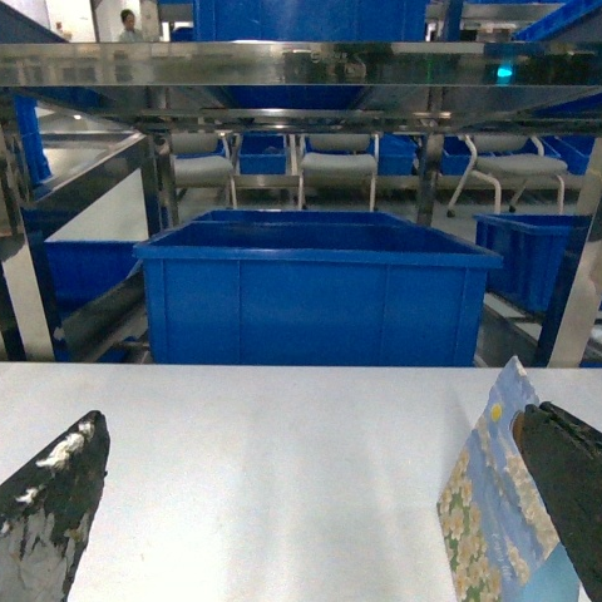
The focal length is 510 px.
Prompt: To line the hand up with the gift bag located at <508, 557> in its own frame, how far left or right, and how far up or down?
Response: right by 0.131 m, down by 0.211 m

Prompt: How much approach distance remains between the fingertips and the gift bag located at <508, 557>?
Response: 0.108 m

